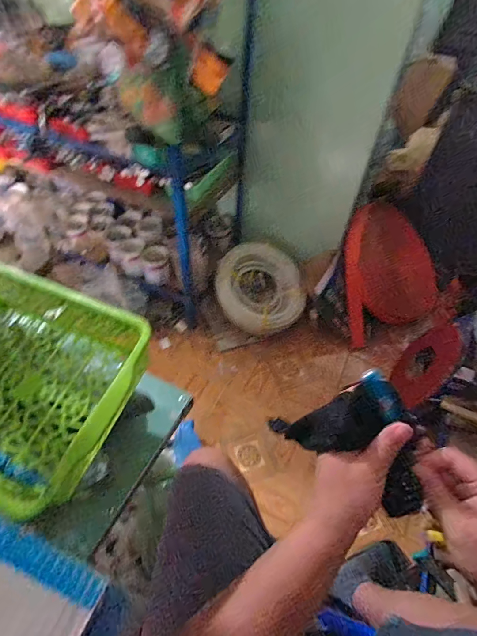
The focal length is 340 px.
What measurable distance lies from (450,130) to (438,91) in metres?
0.261

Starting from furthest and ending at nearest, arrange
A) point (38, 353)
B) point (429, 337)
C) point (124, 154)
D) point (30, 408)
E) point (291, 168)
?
point (291, 168) → point (429, 337) → point (124, 154) → point (38, 353) → point (30, 408)

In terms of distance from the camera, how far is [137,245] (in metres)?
1.457

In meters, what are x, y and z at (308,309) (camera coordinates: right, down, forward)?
(0.301, -0.037, 1.462)

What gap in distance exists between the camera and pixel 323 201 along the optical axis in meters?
1.391

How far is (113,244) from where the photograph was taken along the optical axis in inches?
58.64

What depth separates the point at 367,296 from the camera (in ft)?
5.041

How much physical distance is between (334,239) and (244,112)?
24.00 inches

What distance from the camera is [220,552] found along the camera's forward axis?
51.1 cm

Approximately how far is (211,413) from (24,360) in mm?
860

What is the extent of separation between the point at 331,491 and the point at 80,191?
1.874 m

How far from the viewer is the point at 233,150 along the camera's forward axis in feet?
4.476

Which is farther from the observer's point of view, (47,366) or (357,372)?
(357,372)

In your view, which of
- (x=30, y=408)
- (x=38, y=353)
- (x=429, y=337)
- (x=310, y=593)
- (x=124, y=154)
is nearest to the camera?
(x=310, y=593)

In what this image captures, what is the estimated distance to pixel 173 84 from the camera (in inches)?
32.28

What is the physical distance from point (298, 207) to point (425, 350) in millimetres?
754

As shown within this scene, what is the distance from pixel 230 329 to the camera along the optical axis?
1.509 metres

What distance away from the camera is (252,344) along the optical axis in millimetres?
1508

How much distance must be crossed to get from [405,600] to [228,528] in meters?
0.556

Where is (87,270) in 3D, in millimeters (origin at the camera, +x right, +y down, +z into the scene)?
(-694, -218, 1561)

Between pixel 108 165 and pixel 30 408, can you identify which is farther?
pixel 108 165

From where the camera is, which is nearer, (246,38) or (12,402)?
(12,402)

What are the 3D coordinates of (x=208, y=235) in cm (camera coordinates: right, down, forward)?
(-14.0, -38.3, 157.4)
